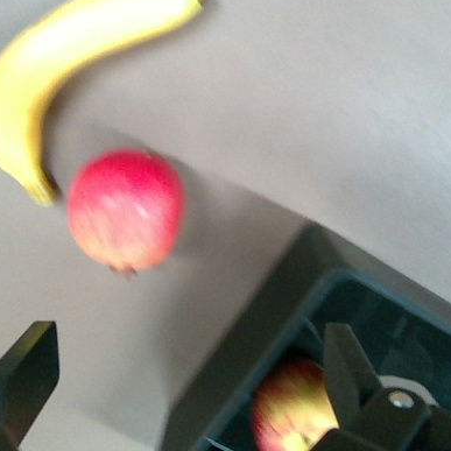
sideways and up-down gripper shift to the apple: Right by 60 mm; down by 120 mm.
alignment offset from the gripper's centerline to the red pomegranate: Left by 46 mm; up by 32 mm.
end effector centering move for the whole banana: Left by 84 mm; up by 134 mm.
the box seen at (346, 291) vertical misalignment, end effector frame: Down by 47 mm.
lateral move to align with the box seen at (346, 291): Right by 111 mm.
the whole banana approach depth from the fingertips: 124 mm.
